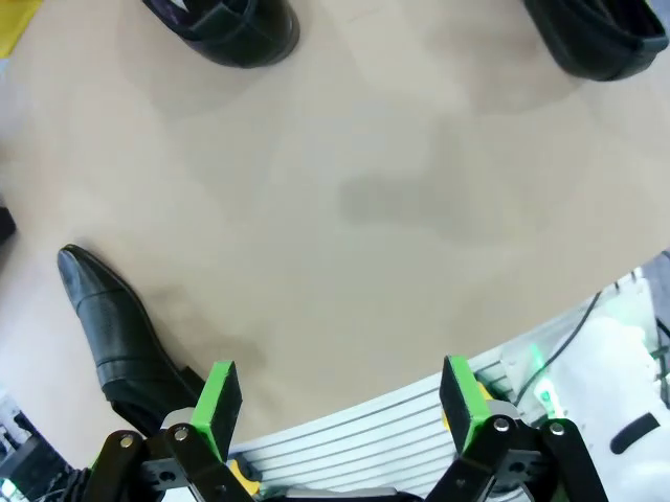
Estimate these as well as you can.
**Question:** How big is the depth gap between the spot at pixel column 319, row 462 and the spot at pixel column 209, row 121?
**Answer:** The spot at pixel column 319, row 462 is 32.4 cm farther back.

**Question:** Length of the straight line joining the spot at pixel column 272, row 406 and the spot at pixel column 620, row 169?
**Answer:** roughly 42.2 cm

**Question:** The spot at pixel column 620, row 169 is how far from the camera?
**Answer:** I'd say 24.8 cm.

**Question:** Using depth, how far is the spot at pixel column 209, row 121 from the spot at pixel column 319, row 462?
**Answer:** Around 59.1 cm, point to point.

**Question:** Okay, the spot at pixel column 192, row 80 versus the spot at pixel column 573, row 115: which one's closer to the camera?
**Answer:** That would be the spot at pixel column 573, row 115.

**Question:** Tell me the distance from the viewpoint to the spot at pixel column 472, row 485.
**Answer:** 7.2 cm, roughly.

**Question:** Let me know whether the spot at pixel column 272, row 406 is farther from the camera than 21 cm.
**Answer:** Yes.

